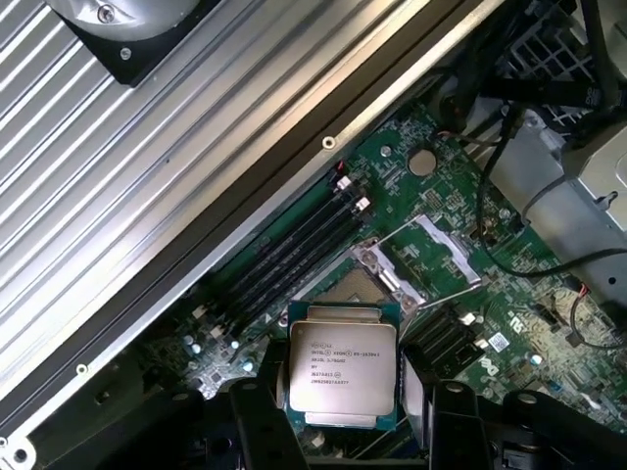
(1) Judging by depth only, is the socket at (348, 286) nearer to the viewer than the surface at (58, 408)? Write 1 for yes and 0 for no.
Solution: 0
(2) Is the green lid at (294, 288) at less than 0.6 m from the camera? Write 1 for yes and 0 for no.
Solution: Green lid not visible.
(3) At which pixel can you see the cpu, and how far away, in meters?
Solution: (342, 370), 0.14 m
